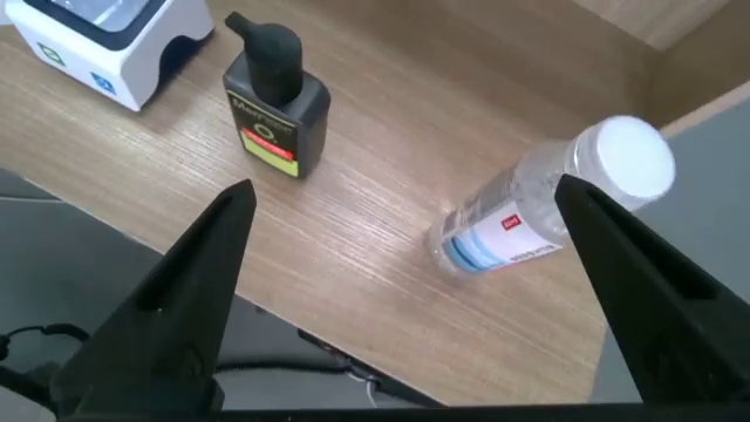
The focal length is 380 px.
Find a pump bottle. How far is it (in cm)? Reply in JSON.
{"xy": [275, 111], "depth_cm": 25.2}
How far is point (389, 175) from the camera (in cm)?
35.8
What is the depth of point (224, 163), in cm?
33.4
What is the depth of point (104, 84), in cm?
30.8
